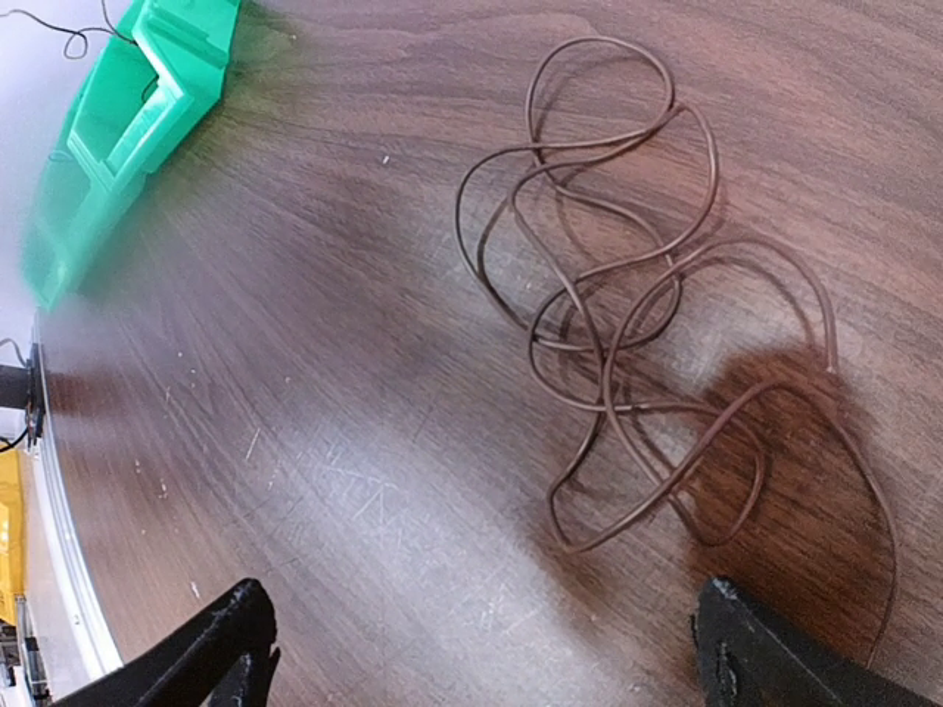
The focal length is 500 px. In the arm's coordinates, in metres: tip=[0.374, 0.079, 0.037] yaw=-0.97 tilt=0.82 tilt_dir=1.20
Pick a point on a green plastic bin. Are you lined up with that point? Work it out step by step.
Green plastic bin: at (93, 140)
Going straight down, the gripper lands at: (544, 588)
Gap right in the image ≈ -0.312 m
Gap up in the image ≈ 0.254 m
Image right, in the arm's axes = (cos(yaw), sin(yaw)) = (cos(-0.97), sin(-0.97)) = (0.565, -0.825)
Image up, in the arm's axes = (-sin(yaw), cos(yaw)) = (0.825, 0.565)
Move = gap right · image right + gap up · image up = -0.312 · (0.565, -0.825) + 0.254 · (0.825, 0.565) = (0.033, 0.401) m
Target = tip + move = (0.374, 0.079) + (0.033, 0.401) = (0.407, 0.480) m
Distance to move = √(0.033² + 0.401²) = 0.402 m
Lined up (within 0.02 m)? 0.402 ≥ 0.02, so no
